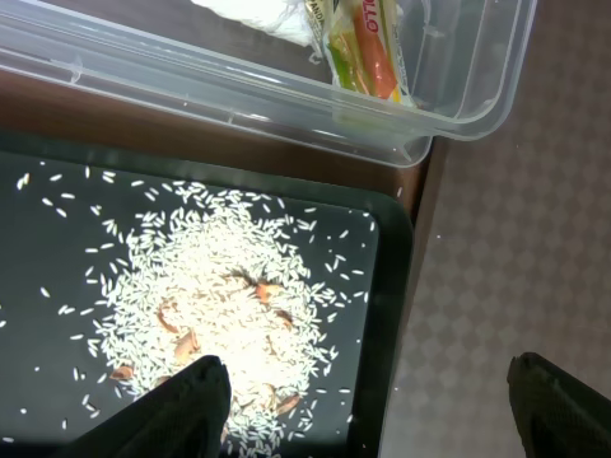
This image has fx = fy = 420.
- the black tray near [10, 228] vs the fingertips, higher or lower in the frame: higher
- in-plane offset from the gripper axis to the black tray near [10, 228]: 7.5 inches to the left, 0.9 inches down
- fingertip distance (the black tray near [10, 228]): 9.1 inches
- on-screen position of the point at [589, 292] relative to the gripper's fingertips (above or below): above
